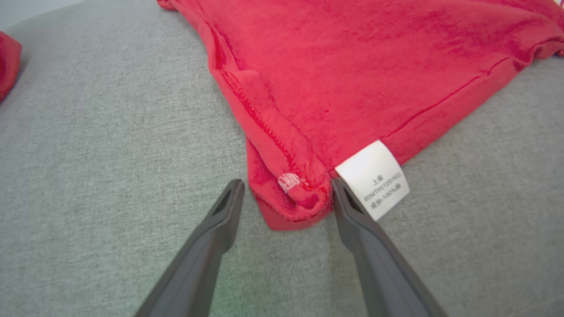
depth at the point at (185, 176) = 11 centimeters
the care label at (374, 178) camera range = 10 centimeters
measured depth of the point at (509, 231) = 9 centimeters
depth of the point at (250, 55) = 13 centimeters
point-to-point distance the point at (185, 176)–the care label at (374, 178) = 9 centimeters
